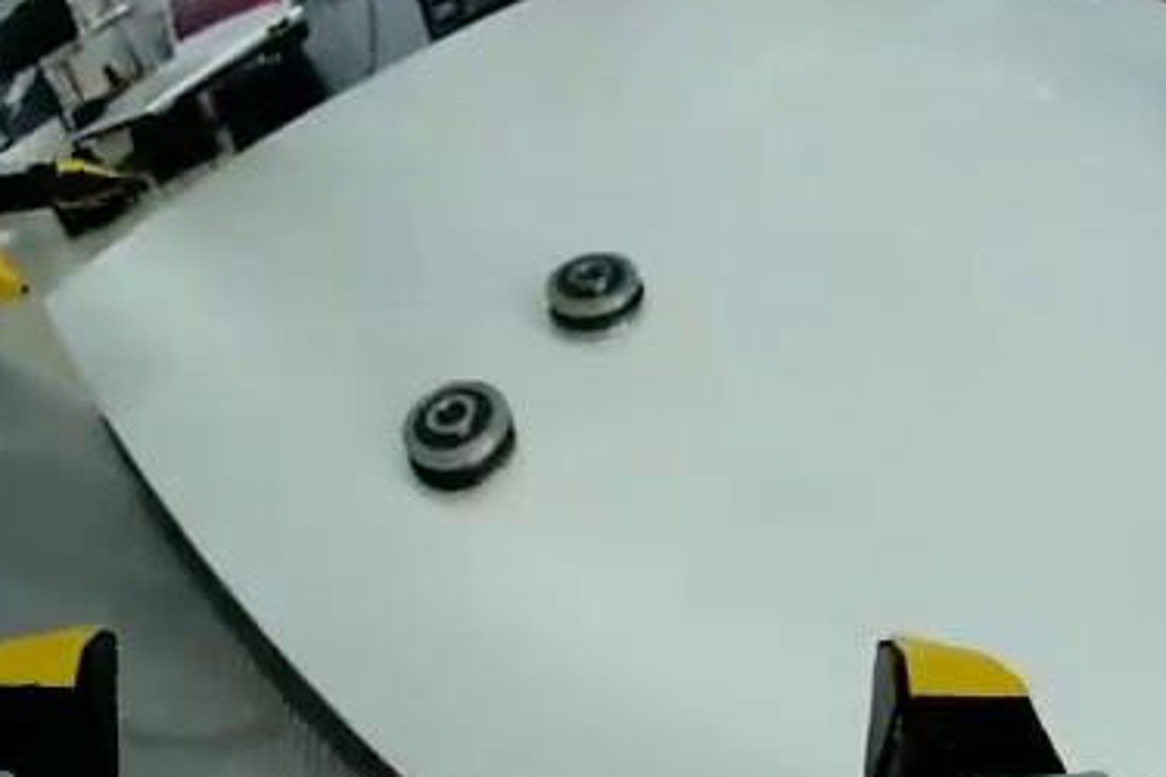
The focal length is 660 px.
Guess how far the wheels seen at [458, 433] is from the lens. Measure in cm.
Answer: 23.0 centimetres
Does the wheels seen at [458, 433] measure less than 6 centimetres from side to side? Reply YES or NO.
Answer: YES
